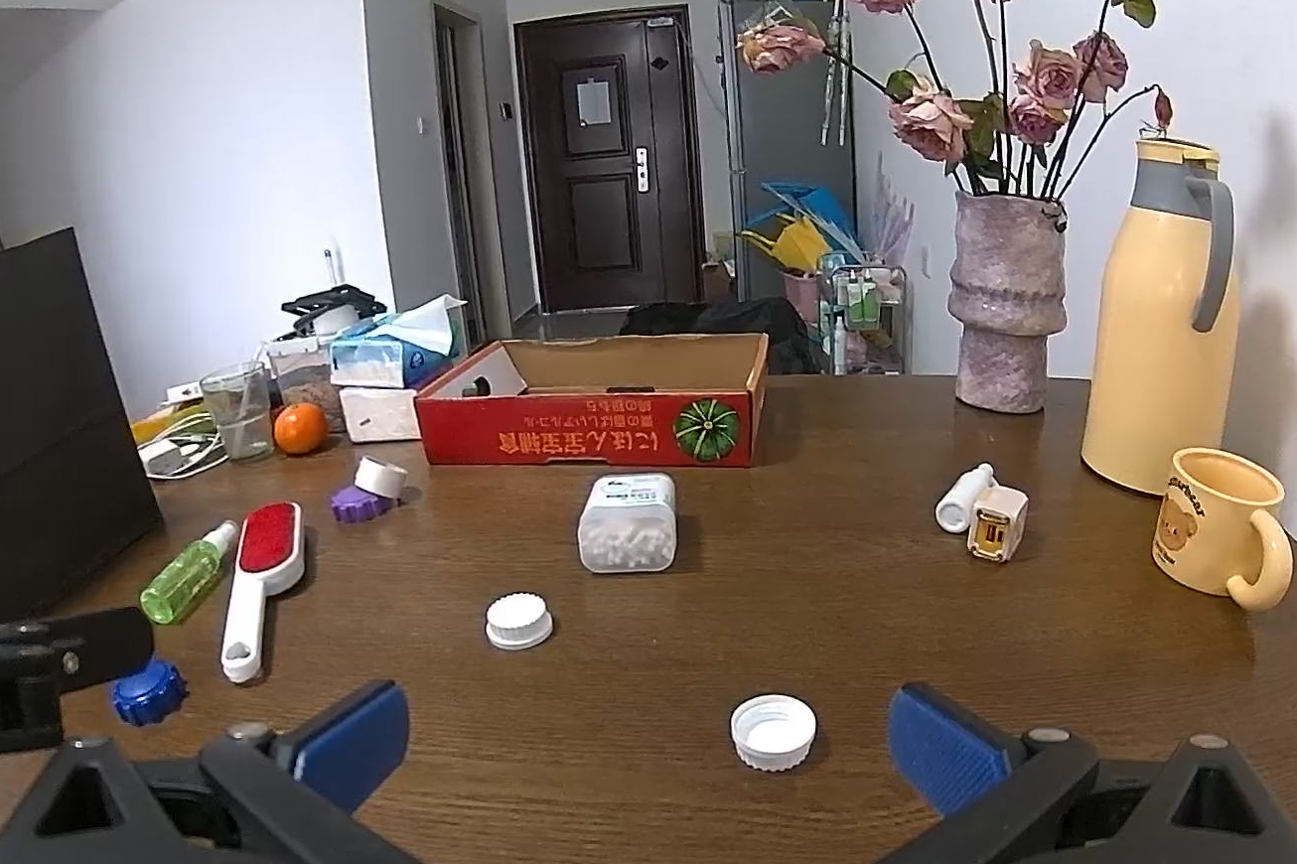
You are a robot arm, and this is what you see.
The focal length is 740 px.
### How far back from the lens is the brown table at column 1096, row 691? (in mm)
353 mm

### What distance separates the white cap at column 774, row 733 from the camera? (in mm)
340 mm

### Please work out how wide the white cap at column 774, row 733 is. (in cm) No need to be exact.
4 cm

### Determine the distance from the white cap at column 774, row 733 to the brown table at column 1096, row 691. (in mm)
192 mm

